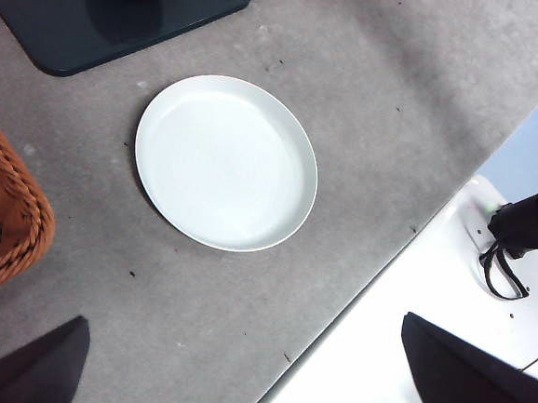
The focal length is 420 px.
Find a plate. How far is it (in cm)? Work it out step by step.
Location: (226, 160)
Edge pixels: (157, 94), (295, 232)
Size in pixels = sqrt((295 - 157)^2 + (232 - 94)^2) = 195 px
Physical size ≈ 18.9 cm
Distance from the camera = focal length * physical size / size in pixels = 420 * 18.9 / 195 = 40.7 cm
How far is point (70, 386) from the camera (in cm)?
11.1
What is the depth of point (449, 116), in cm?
58.1
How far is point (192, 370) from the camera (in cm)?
35.6
